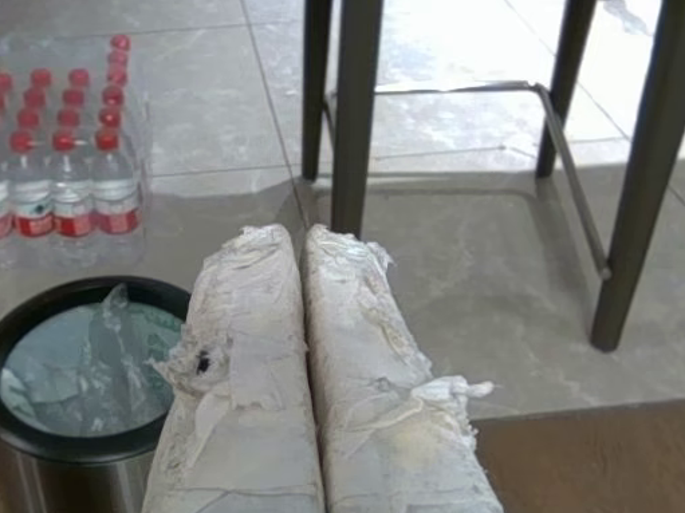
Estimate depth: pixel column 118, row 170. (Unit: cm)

Around 119.1 centimeters

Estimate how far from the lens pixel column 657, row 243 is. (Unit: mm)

Around 1395 millimeters

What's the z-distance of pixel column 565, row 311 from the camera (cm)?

Around 125.3 centimeters

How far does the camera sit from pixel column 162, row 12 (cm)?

Around 202.6 centimeters

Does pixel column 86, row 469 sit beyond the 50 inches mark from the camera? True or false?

False

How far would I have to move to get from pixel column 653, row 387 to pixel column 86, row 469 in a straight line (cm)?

Around 79.5 centimeters

